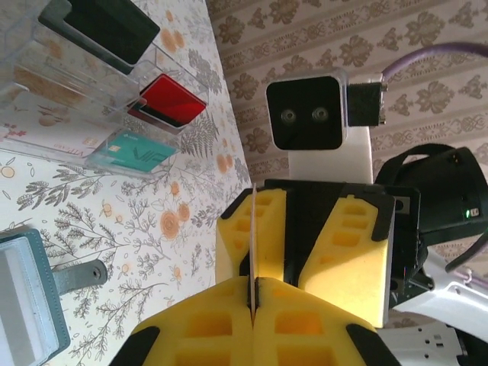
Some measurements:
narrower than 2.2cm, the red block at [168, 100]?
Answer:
no
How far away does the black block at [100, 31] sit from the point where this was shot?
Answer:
23.4cm
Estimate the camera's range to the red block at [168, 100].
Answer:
32.1cm
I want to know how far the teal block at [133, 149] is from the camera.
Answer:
32.3cm
